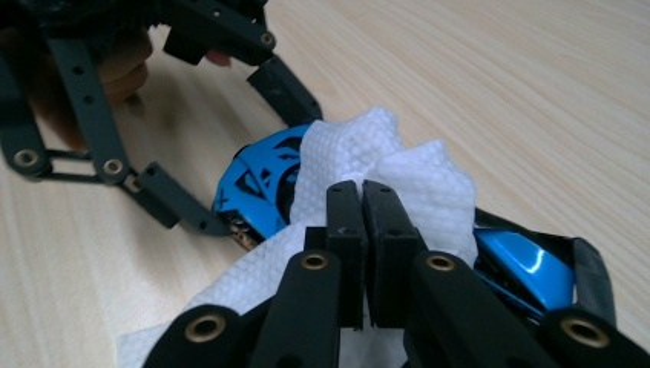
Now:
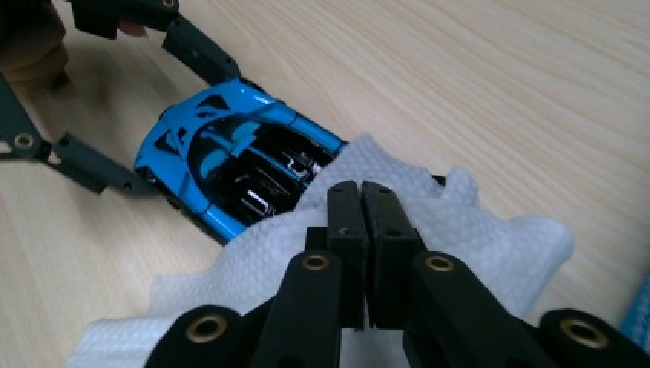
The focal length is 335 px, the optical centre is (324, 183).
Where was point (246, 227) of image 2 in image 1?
hidden
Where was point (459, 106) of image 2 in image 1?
[547, 178]
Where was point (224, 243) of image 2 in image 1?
hidden
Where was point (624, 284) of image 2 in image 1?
out of view
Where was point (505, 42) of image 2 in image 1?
[586, 118]
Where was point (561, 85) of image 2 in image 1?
out of view
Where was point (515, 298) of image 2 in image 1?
out of view
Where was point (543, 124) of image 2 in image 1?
[639, 207]
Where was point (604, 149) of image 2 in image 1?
out of view
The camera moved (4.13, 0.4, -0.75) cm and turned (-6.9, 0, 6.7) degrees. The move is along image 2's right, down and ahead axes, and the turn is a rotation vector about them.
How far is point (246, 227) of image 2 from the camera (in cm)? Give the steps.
Same point in image 1: hidden, so can't triangulate
Depth ~ 12.6 cm
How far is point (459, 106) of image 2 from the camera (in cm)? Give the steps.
Same point in image 1: (547, 178)
Lens distortion: small
Without the rotation = (547, 178) rotated by (6.9, 0, -6.7) degrees = (546, 111)
Parallax in x = 546 - 459 = 87 px
Pixels from centre = 546 - 324 = 222 px
Depth = (focal length * move right - pixels from centre * move ahead) / parallax = (335 * 4.13 - 222 * (-0.75)) / 87 = (1383.55 - (-166.5)) / 87 = 1550.05 / 87 = 17.8 cm
